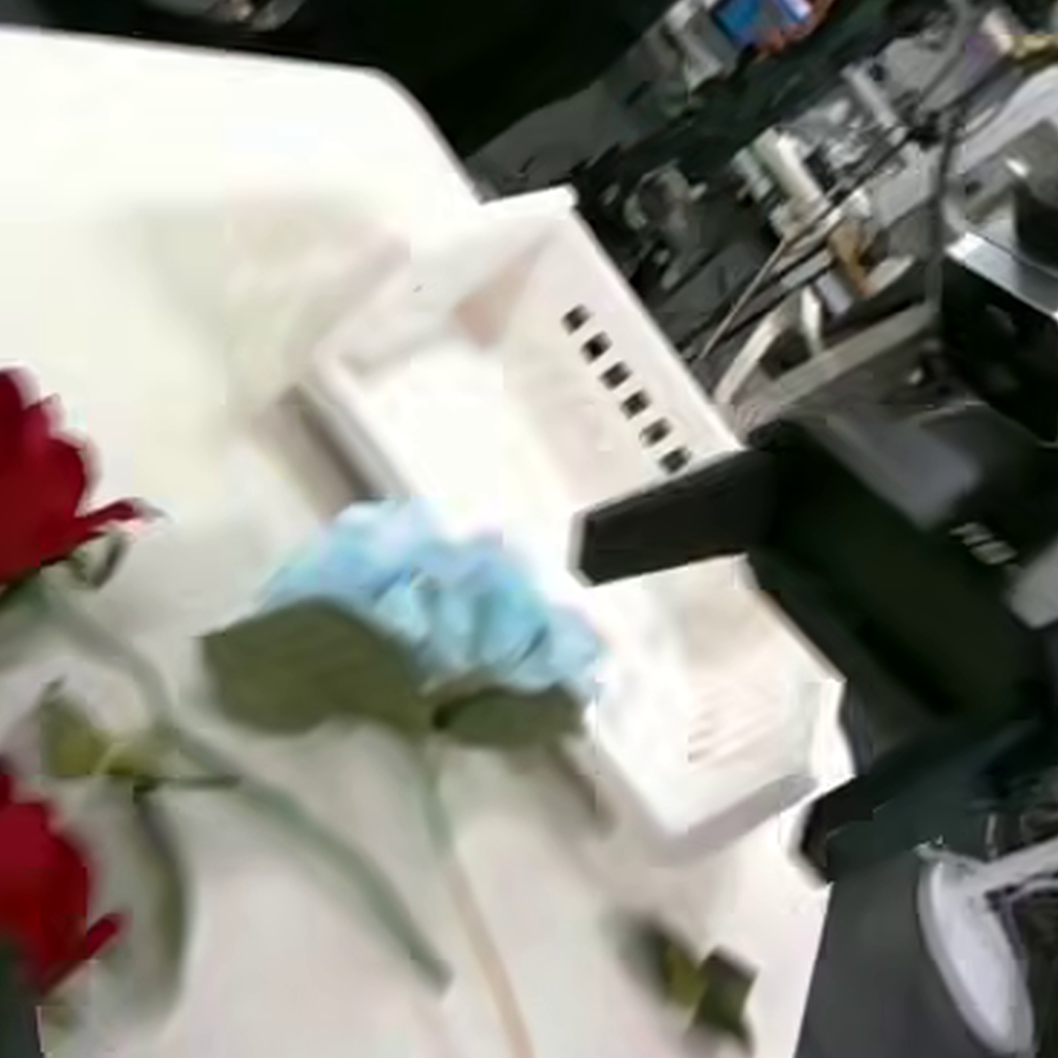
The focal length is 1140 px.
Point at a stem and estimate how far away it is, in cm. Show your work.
Pixel: (362, 877)
Opposite edges: (47, 596), (447, 963)
Size in pixels = √((447 - 47)² + (963 - 596)²) = 543 px
True size ≈ 23.1 cm
Distance from the camera = focal length · true size / size in pixels = 1140 · 23.1 / 543 = 48.5 cm
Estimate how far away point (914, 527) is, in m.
0.276
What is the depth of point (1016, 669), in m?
0.258
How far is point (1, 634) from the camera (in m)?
0.409
